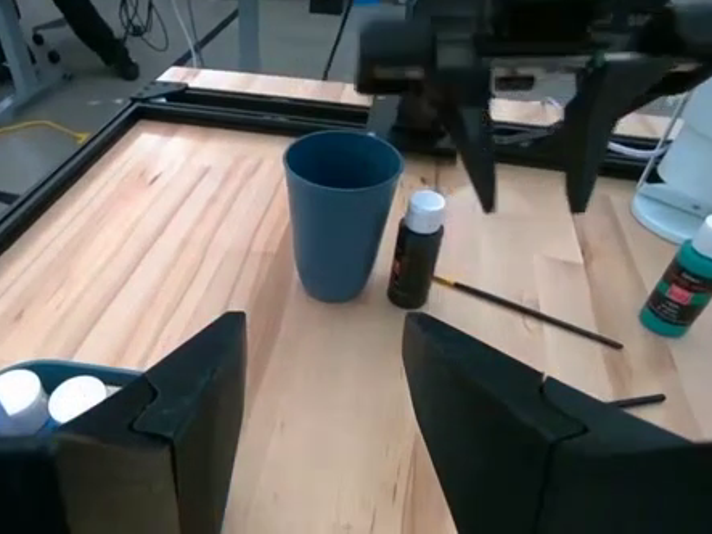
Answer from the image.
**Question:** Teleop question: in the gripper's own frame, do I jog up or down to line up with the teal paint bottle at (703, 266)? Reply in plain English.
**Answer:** In the gripper's own frame, the vertical direction toward the teal paint bottle at (703, 266) is down.

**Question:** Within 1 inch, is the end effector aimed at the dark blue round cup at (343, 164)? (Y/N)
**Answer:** N

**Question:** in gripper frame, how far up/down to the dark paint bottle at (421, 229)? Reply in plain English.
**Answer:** For the arm to point straight at the dark paint bottle at (421, 229), its up/down shift in the gripper frame is 6.1 centimetres down.

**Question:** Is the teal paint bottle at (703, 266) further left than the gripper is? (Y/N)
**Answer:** N

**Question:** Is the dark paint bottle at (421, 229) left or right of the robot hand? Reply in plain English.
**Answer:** The side of the gripper that the dark paint bottle at (421, 229) is on is the right.

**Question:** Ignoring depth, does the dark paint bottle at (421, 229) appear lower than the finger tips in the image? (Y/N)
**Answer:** N.

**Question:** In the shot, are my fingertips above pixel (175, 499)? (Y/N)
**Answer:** Y.

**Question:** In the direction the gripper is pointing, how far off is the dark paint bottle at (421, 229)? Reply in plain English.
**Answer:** The axial distance from the jaws to the dark paint bottle at (421, 229) is 26.6 centimetres.

